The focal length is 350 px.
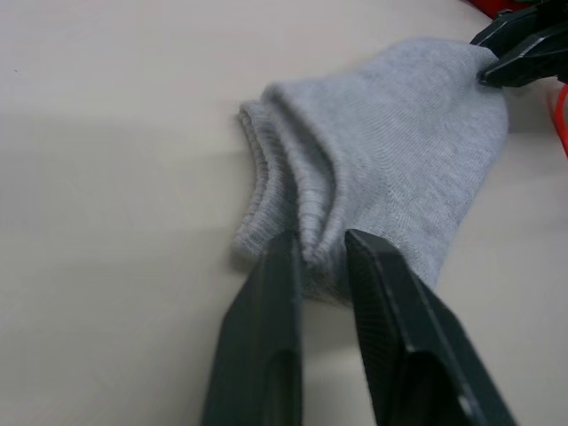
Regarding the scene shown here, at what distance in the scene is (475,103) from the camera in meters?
0.19

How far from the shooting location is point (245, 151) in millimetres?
136

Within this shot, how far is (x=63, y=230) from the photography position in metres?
0.10

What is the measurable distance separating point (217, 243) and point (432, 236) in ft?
0.26

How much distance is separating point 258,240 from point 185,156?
47mm

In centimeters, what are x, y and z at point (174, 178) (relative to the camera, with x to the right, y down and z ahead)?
(-3.8, -1.1, 12.1)

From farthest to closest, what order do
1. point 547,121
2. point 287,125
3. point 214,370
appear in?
point 547,121, point 287,125, point 214,370

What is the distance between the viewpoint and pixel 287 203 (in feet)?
0.35

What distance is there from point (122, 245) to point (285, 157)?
5.7 centimetres

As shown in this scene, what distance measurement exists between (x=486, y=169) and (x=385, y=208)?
84 millimetres

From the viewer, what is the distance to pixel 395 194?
0.417 feet

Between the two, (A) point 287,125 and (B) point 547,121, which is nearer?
(A) point 287,125

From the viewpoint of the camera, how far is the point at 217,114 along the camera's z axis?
0.14 m

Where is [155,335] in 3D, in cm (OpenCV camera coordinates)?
(-3.5, 3.4, 9.5)

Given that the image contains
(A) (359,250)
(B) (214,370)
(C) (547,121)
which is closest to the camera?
(B) (214,370)

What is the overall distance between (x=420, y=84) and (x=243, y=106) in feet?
0.30

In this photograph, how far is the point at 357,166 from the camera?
11.2 centimetres

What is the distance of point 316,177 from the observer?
0.343ft

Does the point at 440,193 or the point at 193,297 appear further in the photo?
the point at 440,193

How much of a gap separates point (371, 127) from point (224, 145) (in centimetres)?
5.8

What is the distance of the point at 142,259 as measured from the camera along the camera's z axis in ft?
0.34

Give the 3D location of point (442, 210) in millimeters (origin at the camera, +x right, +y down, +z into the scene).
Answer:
(63, 0, 138)

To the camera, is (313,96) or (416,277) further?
(313,96)
